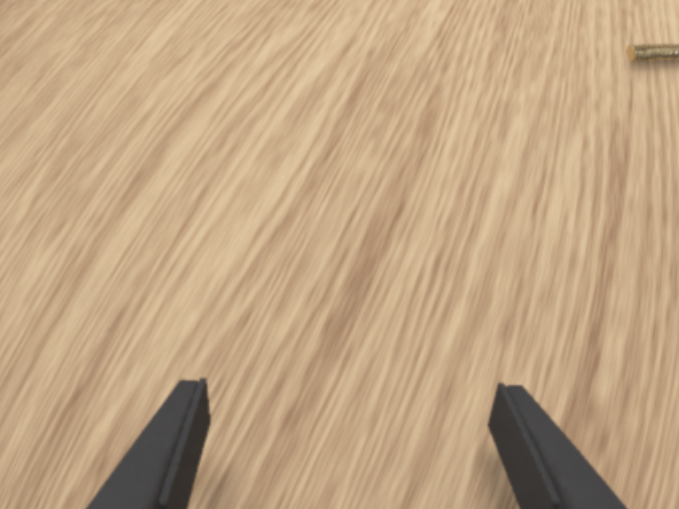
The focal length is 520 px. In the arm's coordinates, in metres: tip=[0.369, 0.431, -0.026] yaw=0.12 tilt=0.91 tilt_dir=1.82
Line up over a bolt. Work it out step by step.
Bolt: pixel (668, 52)
Spot straight below the gripper: (360, 427)
Gap right in the picture ≈ 0.155 m
Gap up in the picture ≈ 0.160 m
Picture right, in the arm's axes = (cos(yaw), sin(yaw)) = (cos(0.12), sin(0.12)) = (0.993, 0.120)
Picture up, in the arm's axes = (-sin(yaw), cos(yaw)) = (-0.120, 0.993)
Move = gap right × picture right + gap up × picture up = 0.155 × (0.993, 0.120) + 0.160 × (-0.120, 0.993) = (0.135, 0.177) m
Goal = tip + move = (0.369, 0.431) + (0.135, 0.177) = (0.504, 0.608) m
Distance to move = √(0.135² + 0.177²) = 0.223 m
Lined up before the move (within 0.02 m)? 0.223 ≥ 0.02, so no
